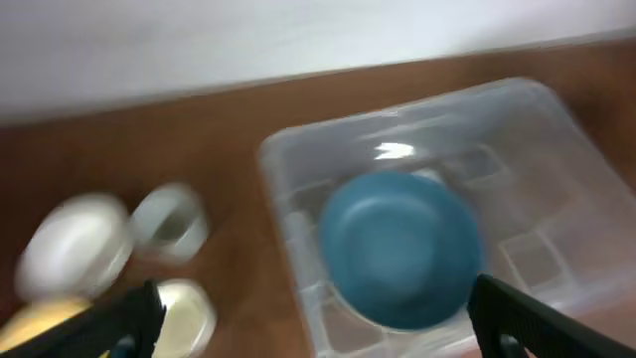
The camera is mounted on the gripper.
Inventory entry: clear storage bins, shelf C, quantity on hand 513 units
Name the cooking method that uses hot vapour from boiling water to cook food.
Steaming
I'm trying to tell which is farther from the camera, the spot at 170,221 or the surface at 519,89.
The surface at 519,89 is more distant.
Estimate, in the real 3D scene, the distance from the spot at 189,313 to the spot at 170,221.
They're about 12.2 centimeters apart.
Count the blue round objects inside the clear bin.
There is one blue round object in the bin.
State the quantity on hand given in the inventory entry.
513 units
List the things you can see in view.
A clear plastic bin, a blue round object, some white, grey, cream and yellow items, a brown surface, a pale wall and dark gripper fingers.
Please determine whether the surface at 608,59 is closer to the camera than the spot at 76,260. Write 1 for yes and 0 for no.
0
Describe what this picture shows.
A blurry view of a brown surface with a clear plastic bin holding a blue round object, several pale items to the left, and dark gripper fingers at the bottom edge.
